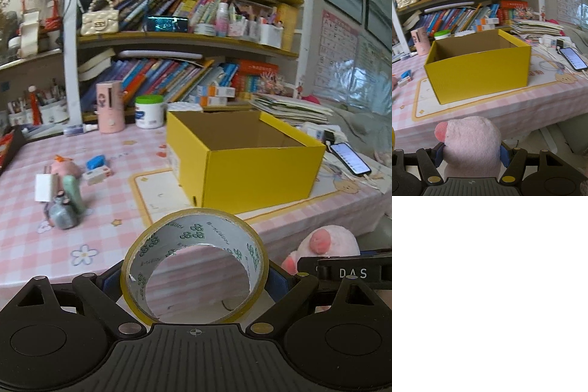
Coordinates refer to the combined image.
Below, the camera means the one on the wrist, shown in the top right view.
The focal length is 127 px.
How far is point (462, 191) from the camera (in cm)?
4.9
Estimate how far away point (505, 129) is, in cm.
35.6
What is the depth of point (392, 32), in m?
0.73
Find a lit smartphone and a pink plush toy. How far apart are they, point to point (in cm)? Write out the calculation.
Lit smartphone: at (573, 58), depth ≈ 36.6 cm
Pink plush toy: at (471, 144), depth ≈ 10.9 cm
Offset in the image plane ≈ 50.0 cm
Depth offset = 36.6 − 10.9 = 25.7 cm
Straight-line distance = √(offset in the image plane² + depth offset²) = √(50.0² + 25.7²) = 56.2 cm
